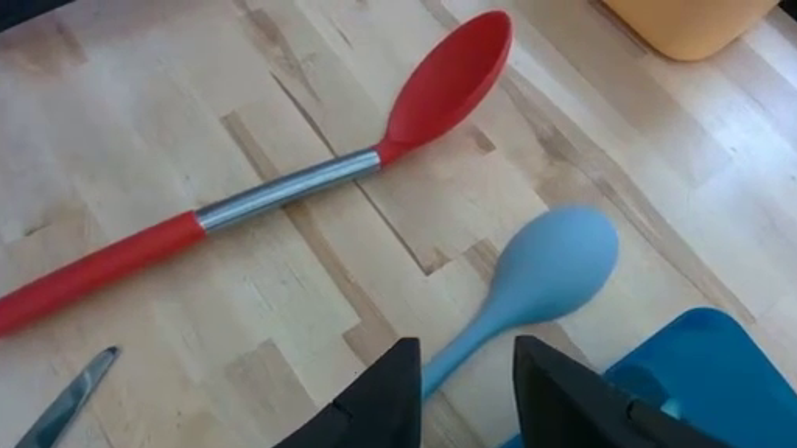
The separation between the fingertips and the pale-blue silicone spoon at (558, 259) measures 189 millimetres.
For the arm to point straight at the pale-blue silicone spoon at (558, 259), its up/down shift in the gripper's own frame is 35 millimetres down.
